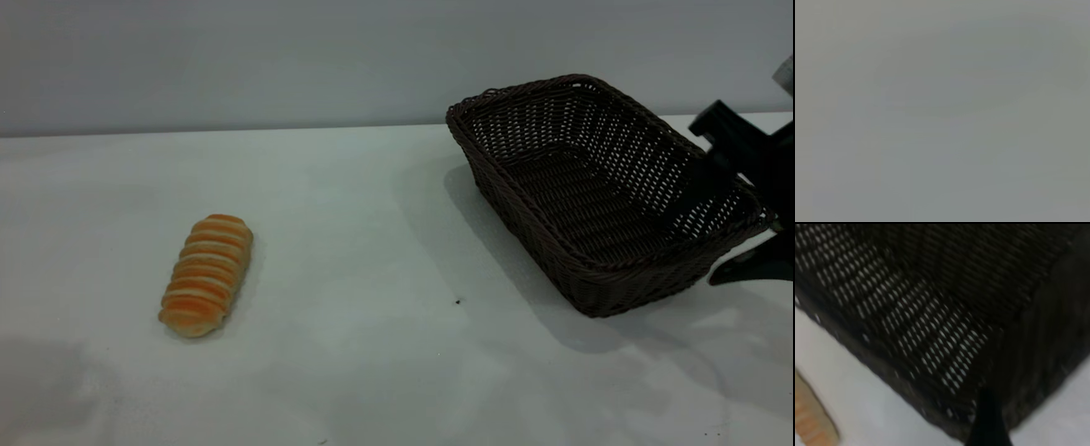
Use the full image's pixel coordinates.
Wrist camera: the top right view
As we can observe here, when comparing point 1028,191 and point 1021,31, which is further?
point 1021,31

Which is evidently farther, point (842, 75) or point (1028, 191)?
point (842, 75)

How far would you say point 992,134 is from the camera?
19.38 inches

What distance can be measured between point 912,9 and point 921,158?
0.419ft

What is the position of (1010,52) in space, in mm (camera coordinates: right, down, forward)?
(53, -46, 516)

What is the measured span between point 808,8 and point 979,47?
0.145 metres

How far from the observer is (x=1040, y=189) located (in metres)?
0.469

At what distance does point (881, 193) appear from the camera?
489 mm

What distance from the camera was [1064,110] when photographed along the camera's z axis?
489mm

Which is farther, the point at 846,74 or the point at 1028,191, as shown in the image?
the point at 846,74

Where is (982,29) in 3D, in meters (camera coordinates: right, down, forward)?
(0.031, -0.064, 0.528)

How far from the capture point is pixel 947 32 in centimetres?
53.2

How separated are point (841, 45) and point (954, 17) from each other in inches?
3.62

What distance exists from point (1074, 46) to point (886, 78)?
0.487 feet

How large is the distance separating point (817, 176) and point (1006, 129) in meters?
0.143

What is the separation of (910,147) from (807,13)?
14.7 cm

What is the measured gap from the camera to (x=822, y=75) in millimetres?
535

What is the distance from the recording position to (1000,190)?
0.474m

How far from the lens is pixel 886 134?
1.662 ft

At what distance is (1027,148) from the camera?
483 millimetres

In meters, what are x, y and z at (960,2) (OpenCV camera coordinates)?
(0.015, -0.087, 0.540)
